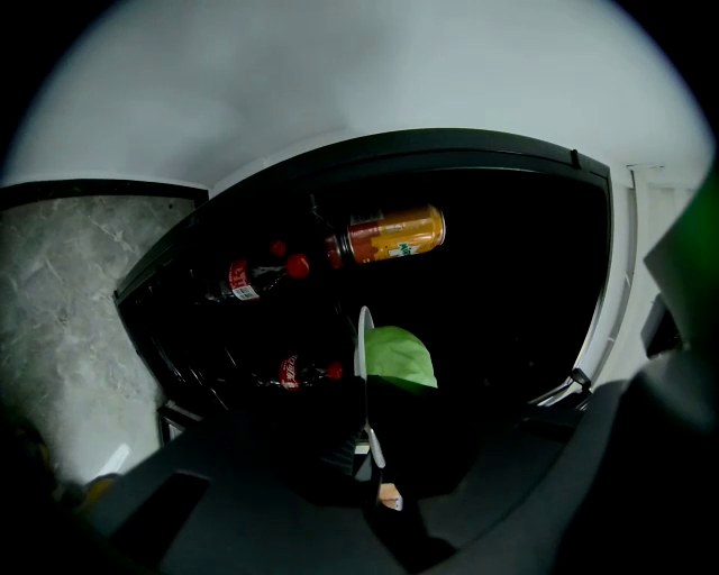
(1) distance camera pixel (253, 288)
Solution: 0.172 m
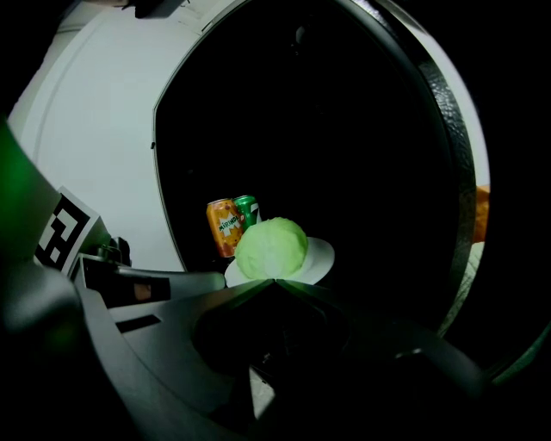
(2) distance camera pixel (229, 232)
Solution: 0.231 m
